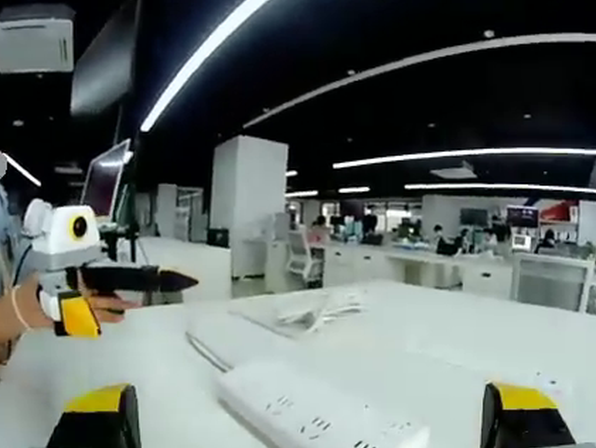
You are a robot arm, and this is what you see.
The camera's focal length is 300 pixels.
### From the camera, how far is the surface at (334, 437)?
~0.19 meters.

### Let me know whether the surface at (547, 365) is farther from the camera than 0.7 meters. (Y/N)
N.

### Checking: how far is the surface at (239, 247) from the surface at (334, 437)?
~4.55 meters.

### What is the depth value of the surface at (283, 224)?
~4.22 meters.

### Determine whether the surface at (239, 247) is positioned farther from the camera than the surface at (405, 386). (Y/N)
Y.

### Judging from the image, how far is the surface at (405, 386) from the surface at (67, 323)?
~0.37 meters.

